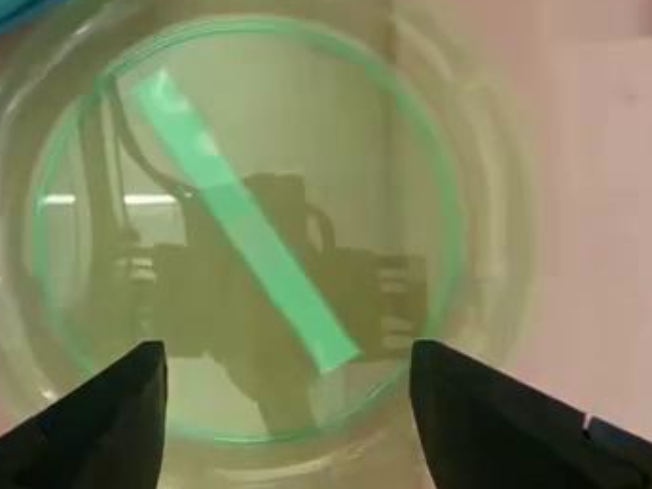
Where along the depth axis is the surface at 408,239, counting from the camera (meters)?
0.176 meters or so.

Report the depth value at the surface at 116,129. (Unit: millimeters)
Somewhere near 165 millimeters.

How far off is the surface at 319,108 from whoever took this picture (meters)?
Depth: 0.172 meters.

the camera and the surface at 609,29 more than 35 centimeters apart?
nope

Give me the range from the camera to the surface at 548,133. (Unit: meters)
I'd estimate 0.180 meters.

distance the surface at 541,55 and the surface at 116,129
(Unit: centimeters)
That's roughly 11.9 centimeters.

